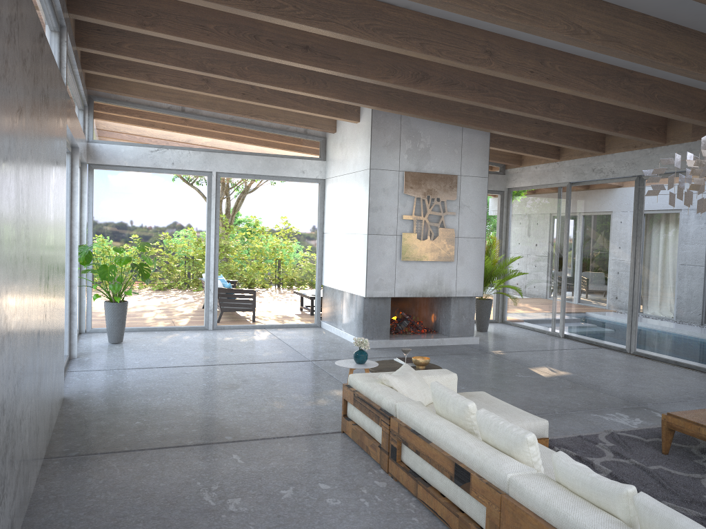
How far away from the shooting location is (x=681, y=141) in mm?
8464

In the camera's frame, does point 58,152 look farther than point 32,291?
Yes

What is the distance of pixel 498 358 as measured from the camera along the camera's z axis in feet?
28.7

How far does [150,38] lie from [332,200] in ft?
13.8

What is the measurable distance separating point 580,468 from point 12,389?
9.25 feet

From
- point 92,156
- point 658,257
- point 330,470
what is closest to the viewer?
point 330,470

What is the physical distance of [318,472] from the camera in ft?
14.3

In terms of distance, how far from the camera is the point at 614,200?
9810mm

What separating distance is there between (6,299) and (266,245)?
7865 millimetres

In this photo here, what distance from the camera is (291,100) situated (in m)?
9.04

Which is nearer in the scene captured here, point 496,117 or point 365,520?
point 365,520

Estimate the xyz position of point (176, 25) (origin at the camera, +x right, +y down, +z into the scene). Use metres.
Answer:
(-1.81, -2.45, 6.27)

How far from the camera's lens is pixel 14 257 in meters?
3.09

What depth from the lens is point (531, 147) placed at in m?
10.6

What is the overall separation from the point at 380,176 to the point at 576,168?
367cm

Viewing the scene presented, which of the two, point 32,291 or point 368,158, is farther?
point 368,158

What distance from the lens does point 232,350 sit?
28.4 feet

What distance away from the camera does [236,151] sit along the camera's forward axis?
1040 centimetres

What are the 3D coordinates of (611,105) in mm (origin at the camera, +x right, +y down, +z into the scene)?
(3519, -2160, 8312)

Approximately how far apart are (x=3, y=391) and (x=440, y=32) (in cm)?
498

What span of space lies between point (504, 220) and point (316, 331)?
4.60m

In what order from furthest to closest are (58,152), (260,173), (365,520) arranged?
(260,173)
(58,152)
(365,520)

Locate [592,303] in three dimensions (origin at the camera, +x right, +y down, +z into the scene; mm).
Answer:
(4012, 652, 10239)
